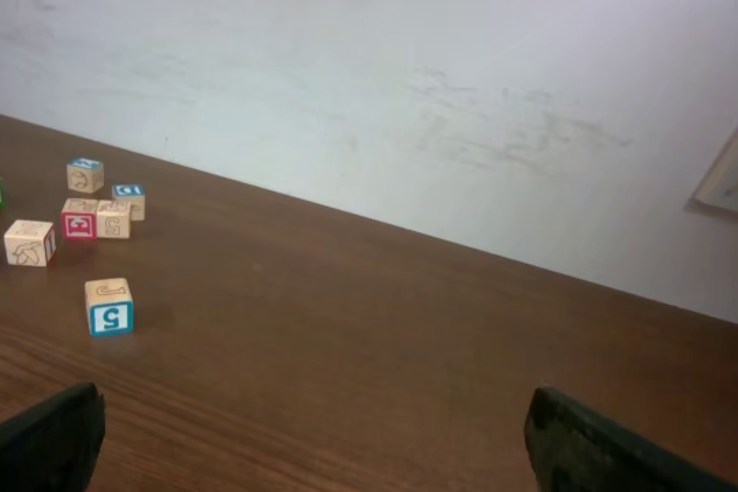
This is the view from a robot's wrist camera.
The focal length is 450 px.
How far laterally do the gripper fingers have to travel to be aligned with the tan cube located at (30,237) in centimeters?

24.2 cm to the left, more or less.

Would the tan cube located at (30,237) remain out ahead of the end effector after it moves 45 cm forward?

nope

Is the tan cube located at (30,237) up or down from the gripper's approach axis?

It's down.

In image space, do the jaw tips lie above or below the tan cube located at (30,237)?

The jaw tips appear below the tan cube located at (30,237) in the camera image.

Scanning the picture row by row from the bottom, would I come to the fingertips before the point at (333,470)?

Nope.

